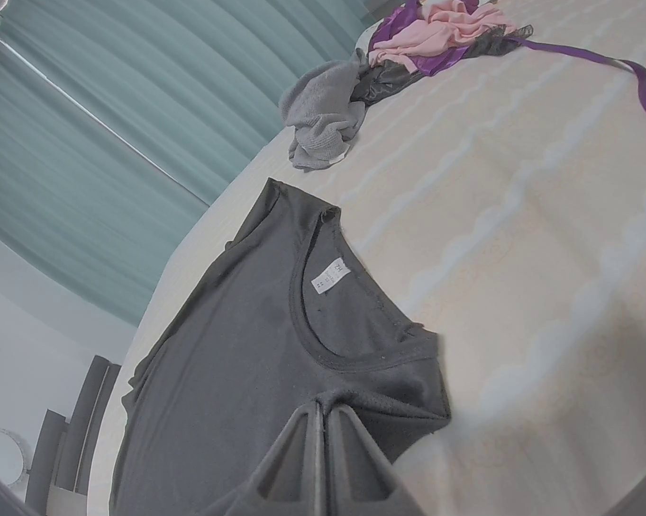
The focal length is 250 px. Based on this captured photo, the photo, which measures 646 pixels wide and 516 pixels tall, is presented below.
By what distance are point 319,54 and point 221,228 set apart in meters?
1.296

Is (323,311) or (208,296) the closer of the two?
(323,311)

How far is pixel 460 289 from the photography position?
5.03 inches

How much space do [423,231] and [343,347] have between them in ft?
0.329

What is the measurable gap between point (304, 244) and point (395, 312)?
13.5cm

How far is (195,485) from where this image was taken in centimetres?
15.2

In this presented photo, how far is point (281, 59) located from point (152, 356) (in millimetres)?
1586

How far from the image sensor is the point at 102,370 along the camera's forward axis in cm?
152.3

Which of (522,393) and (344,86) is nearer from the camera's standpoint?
(522,393)

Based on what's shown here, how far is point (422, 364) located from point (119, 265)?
244.4 cm

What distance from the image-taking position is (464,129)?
0.205 metres

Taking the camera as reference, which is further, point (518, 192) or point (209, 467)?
point (209, 467)

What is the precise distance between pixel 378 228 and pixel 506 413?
162 mm

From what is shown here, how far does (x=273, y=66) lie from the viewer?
48.26 inches

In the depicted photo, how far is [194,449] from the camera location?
0.183 meters

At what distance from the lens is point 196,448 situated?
0.182 metres

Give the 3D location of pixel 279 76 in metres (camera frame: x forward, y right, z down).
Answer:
(1.265, -0.247, -1.079)

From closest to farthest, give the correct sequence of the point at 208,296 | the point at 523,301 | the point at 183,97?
the point at 523,301 → the point at 208,296 → the point at 183,97

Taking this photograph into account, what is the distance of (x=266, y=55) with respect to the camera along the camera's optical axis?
3.874 feet

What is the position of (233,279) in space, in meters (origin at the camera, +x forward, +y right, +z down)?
(0.356, -0.135, 0.031)

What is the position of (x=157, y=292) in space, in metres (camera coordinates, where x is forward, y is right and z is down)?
(1.008, -0.781, 0.150)

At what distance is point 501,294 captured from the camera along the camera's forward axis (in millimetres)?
109

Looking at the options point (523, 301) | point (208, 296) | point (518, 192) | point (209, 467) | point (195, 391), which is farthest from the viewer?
point (208, 296)
